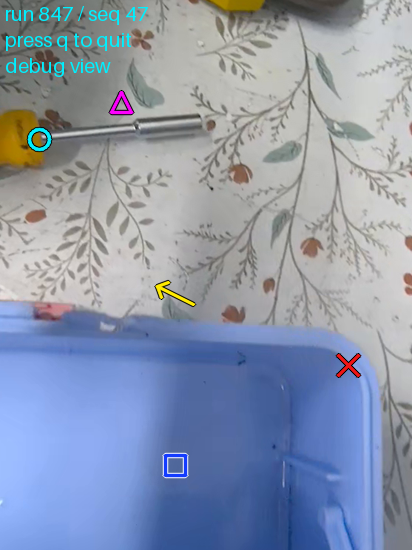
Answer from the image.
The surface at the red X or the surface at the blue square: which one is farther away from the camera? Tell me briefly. The surface at the blue square.
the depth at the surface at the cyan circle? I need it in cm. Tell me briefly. Approximately 24.3cm.
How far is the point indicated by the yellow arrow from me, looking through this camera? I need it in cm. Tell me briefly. Looks like 25.3cm.
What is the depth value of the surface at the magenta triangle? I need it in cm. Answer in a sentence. I'd estimate 27.1cm.
